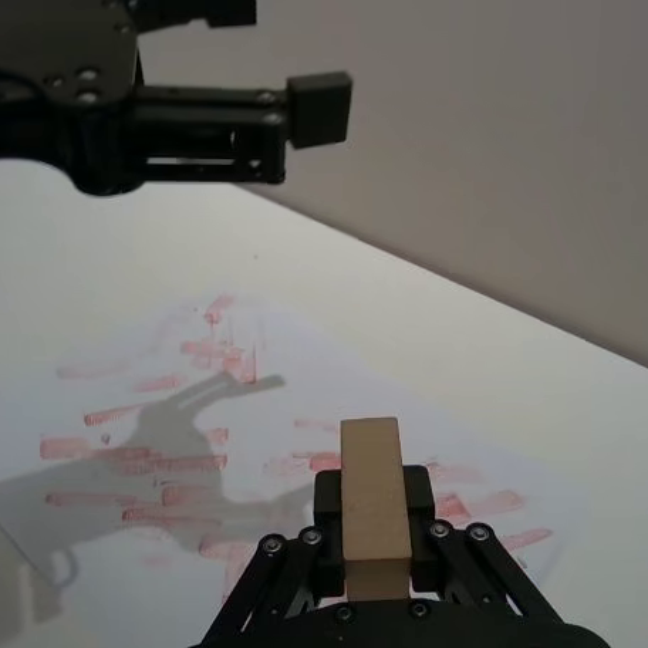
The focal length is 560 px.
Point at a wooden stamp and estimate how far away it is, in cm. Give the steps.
Position in the image: (373, 498)
Edge pixels: (341, 510), (408, 507)
Apparent size = √((408 − 341)² + (510 − 507)²) = 67 px
Actual size ≈ 1.8 cm
Distance = focal length × actual size / apparent size = 560 × 1.8 / 67 = 15.0 cm
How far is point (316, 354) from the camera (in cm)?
36.8
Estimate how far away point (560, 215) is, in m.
0.405
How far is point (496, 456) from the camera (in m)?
0.318
